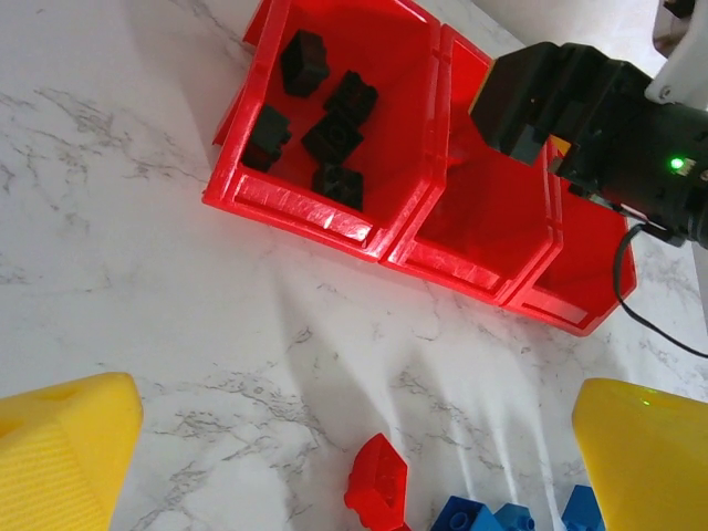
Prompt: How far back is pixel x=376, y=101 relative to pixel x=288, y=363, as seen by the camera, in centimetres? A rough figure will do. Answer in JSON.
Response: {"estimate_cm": 7}

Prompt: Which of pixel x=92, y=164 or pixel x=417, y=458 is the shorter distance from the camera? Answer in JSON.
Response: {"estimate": "pixel x=92, y=164"}

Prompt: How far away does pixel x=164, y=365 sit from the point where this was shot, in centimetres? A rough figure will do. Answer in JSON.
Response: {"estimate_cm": 23}

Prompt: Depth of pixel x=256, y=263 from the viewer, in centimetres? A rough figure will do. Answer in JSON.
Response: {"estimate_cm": 28}

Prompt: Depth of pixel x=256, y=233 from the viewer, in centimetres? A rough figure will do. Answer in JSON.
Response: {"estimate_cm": 28}

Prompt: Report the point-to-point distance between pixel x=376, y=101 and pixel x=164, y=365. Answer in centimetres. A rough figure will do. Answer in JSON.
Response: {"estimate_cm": 25}

